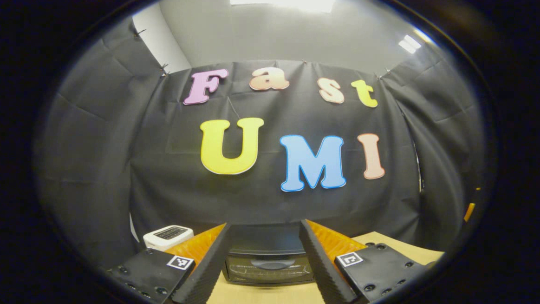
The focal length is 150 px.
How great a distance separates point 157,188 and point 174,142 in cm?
32.0

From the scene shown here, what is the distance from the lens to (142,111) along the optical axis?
28.02 inches

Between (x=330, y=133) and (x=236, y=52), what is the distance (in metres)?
1.58

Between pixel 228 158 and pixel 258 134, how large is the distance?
0.703 ft

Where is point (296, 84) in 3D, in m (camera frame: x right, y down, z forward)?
(0.188, -0.523, 0.904)

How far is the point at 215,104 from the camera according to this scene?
32.63 inches

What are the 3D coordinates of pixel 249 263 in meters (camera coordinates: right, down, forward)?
(-0.052, 0.358, 0.302)

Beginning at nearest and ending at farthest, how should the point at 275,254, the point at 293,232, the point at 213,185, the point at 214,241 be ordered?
the point at 214,241 → the point at 275,254 → the point at 293,232 → the point at 213,185

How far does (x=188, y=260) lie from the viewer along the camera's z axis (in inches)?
2.27

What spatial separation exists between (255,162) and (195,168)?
320mm

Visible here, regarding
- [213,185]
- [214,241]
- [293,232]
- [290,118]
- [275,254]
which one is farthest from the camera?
[290,118]

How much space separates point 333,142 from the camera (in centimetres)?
79.7

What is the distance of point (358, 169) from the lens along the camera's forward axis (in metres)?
0.77

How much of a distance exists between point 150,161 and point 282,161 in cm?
77.4

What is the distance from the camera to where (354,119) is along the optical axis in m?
0.85

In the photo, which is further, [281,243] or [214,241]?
[281,243]

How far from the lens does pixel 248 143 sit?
0.76m

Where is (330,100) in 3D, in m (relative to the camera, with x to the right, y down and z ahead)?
(0.406, -0.392, 0.873)

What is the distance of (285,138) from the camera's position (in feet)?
2.56

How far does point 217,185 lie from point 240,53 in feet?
5.68

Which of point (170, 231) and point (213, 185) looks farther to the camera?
point (213, 185)

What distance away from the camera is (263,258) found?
0.30 m

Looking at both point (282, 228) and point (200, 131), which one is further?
point (200, 131)
